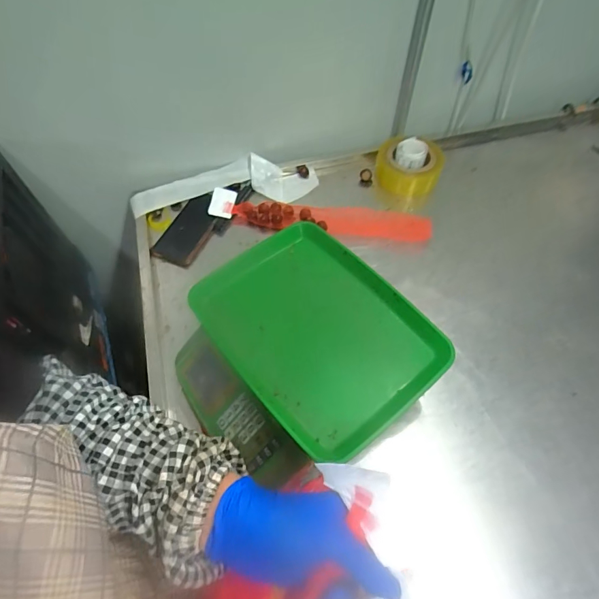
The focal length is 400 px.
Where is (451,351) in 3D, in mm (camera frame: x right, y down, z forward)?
(182, 62, 482)

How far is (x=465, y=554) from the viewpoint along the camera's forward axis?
48.0cm

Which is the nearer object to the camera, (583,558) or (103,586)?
(103,586)

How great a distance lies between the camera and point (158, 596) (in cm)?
32.9

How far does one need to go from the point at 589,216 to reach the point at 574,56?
0.318 m

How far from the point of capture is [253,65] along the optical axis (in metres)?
0.614

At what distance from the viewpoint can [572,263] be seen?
2.285 feet

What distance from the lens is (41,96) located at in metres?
0.626

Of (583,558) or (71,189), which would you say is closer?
(583,558)

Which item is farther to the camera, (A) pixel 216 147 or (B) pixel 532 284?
(A) pixel 216 147

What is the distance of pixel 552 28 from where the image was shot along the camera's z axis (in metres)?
0.726

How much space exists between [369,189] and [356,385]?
48.4 centimetres

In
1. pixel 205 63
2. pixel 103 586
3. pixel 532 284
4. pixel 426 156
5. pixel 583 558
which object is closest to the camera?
pixel 103 586

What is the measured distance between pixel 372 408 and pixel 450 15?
684mm

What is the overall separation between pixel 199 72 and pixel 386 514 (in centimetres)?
65.9

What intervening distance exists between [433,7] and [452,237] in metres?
0.384

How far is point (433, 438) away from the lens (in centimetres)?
54.5

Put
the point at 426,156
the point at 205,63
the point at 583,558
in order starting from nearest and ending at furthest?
1. the point at 583,558
2. the point at 205,63
3. the point at 426,156

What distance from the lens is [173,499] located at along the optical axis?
28.9 cm

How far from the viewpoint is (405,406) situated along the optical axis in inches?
18.04

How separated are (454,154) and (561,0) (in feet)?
0.959

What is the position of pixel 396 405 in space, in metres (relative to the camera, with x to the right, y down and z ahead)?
(0.111, 0.121, 0.462)

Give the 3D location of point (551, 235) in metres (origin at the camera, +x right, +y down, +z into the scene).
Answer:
(0.457, -0.116, 0.731)
